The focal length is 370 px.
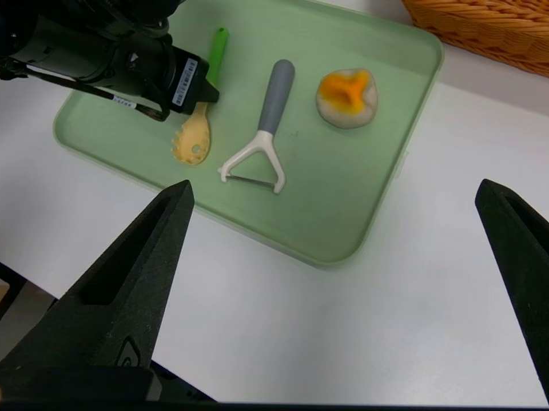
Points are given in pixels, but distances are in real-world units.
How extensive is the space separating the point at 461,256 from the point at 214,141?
0.885 feet

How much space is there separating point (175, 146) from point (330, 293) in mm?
222

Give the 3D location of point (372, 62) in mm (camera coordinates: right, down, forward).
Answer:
(105, -153, 390)

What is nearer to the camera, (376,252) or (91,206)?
(376,252)

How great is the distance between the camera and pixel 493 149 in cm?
33.6

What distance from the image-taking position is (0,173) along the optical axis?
18.02 inches

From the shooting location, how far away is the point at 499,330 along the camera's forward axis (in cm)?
29.1

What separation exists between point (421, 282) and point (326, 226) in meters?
0.099

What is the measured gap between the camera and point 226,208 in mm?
377

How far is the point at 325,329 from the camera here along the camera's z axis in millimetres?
323

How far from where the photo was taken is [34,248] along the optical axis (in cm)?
41.7

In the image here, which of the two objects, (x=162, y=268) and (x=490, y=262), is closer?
(x=162, y=268)

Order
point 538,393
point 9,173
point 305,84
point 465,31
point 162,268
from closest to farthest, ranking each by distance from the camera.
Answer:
1. point 162,268
2. point 538,393
3. point 465,31
4. point 305,84
5. point 9,173

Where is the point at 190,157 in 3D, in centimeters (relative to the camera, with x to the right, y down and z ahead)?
(-8.7, -5.0, 39.6)

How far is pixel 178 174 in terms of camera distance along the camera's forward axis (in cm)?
40.1

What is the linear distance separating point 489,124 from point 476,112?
1.7cm

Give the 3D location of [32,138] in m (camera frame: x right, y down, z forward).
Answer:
(-0.289, -0.081, 0.464)

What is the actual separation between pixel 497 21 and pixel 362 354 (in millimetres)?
294

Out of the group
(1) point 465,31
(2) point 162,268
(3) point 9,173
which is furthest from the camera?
(3) point 9,173

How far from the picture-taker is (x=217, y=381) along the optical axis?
33.1 cm

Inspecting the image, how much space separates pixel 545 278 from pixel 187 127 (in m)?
0.370

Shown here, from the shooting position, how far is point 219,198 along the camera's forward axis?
1.254ft

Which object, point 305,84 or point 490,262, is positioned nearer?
point 490,262
